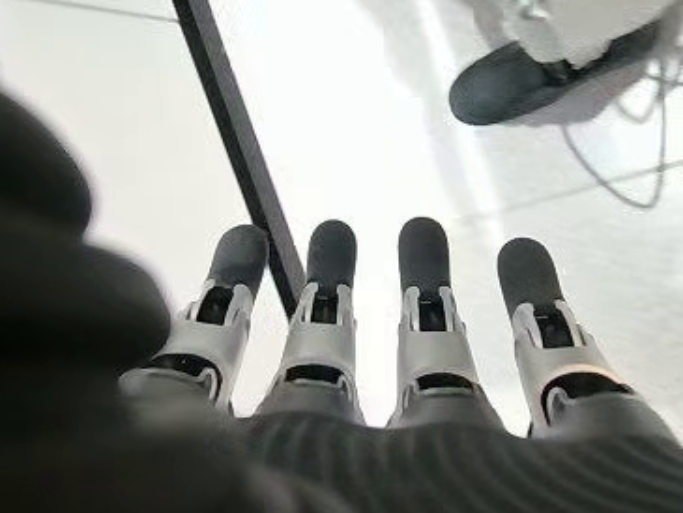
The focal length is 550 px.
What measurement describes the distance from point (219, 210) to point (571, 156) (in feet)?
1.142

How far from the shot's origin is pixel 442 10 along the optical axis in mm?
543

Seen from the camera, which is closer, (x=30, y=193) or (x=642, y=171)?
(x=30, y=193)

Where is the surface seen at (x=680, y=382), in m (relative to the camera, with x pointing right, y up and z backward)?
(0.326, -0.122, -0.543)

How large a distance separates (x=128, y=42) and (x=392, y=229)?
0.322 metres

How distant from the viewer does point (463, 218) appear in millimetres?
584

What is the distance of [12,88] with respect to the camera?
16.38 inches

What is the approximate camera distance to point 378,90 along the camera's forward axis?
0.587m

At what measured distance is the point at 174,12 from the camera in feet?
1.878

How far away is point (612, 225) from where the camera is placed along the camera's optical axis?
53.6 cm

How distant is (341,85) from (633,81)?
281 mm

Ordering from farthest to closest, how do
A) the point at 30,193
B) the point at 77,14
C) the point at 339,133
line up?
1. the point at 339,133
2. the point at 77,14
3. the point at 30,193

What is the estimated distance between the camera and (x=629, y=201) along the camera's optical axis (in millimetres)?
527

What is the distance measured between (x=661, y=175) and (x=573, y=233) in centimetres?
9.1

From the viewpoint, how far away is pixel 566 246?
1.826 ft

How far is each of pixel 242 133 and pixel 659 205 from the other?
429mm

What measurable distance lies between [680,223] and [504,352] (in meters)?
0.207

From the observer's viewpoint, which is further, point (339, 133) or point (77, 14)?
point (339, 133)

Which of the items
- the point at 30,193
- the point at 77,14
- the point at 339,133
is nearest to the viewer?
the point at 30,193

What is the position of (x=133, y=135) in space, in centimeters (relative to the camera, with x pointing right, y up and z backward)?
(-18.7, 10.9, -49.8)

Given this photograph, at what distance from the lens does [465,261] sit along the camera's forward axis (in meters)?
0.596

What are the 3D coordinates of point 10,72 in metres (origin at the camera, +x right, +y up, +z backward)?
(-0.250, 0.140, -0.418)

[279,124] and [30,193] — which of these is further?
[279,124]
